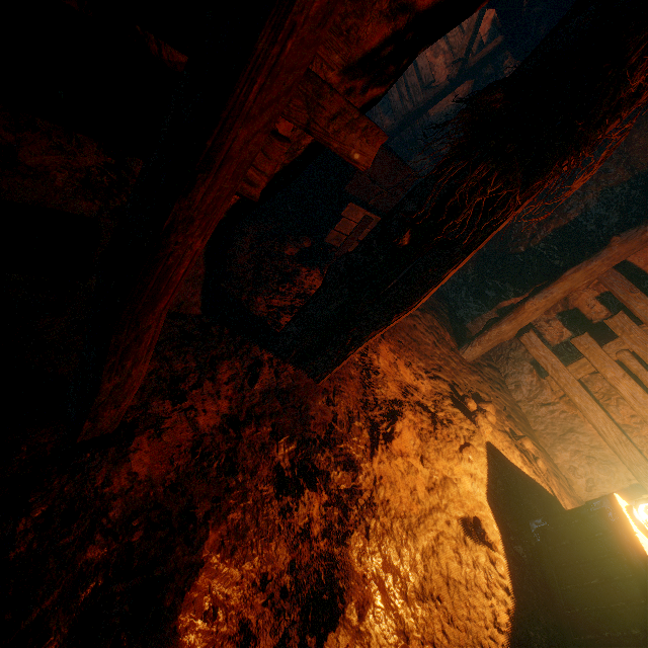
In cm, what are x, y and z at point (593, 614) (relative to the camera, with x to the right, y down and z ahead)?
(206, 222, 248)

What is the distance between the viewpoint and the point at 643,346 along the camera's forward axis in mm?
4375

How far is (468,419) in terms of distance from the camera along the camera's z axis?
3.93 metres

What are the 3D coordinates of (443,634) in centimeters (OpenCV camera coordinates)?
(79, 205, 214)

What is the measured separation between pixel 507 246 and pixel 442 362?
9.30ft

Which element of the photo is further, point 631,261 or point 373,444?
point 631,261

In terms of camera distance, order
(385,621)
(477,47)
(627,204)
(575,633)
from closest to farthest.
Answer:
(385,621) → (575,633) → (627,204) → (477,47)

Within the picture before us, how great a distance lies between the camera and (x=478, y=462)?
344 centimetres

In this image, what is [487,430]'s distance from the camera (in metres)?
3.82

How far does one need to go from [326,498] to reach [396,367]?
212cm

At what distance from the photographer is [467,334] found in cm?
660

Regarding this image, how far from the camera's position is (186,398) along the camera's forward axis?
2051 mm

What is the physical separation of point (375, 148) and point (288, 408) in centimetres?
184

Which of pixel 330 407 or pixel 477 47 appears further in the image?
pixel 477 47

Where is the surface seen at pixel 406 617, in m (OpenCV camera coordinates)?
(0.53, 1.89, 2.09)

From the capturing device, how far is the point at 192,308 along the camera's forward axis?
8.24 feet

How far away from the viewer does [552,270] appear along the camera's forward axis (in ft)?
17.9

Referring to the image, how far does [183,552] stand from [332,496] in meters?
1.09

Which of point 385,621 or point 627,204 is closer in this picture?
point 385,621

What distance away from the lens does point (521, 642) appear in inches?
90.7

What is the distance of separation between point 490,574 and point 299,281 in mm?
3101

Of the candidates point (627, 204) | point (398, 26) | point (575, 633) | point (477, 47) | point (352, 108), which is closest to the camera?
point (352, 108)

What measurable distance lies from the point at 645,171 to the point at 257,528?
21.8 feet
